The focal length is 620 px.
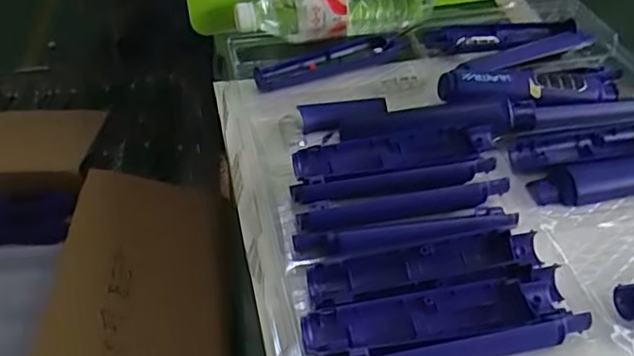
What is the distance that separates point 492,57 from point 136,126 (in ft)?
2.143

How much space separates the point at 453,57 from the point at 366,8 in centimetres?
12.3

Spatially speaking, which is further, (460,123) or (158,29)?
(158,29)

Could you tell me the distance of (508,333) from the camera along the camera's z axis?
15.26 inches

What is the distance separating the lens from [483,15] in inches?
29.45

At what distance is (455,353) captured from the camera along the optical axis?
38.6 centimetres

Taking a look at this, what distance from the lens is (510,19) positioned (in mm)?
734

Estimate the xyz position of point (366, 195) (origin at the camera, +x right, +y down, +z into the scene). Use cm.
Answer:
(4.0, 1.4, 49.7)

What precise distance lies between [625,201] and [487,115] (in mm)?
134

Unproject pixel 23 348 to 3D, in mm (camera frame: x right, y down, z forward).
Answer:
(-285, 166, 606)

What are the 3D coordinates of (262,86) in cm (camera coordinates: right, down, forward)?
(-5.6, -9.5, 64.6)

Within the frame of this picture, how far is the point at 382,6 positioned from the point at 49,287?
501mm

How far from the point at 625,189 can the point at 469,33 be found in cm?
26.4

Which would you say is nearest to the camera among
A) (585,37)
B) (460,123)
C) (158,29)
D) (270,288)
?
(270,288)

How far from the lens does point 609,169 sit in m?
0.540

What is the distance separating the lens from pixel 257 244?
1.514 feet

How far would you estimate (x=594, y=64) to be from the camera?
0.667 meters

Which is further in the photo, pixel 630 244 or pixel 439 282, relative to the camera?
pixel 630 244

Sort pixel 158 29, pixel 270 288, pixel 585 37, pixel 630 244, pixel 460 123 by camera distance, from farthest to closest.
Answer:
pixel 158 29
pixel 585 37
pixel 460 123
pixel 630 244
pixel 270 288

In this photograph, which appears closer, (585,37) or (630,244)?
(630,244)

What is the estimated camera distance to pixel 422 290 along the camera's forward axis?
16.42 inches

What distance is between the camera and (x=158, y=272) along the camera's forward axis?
71.8cm

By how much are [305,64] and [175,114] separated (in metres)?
0.501
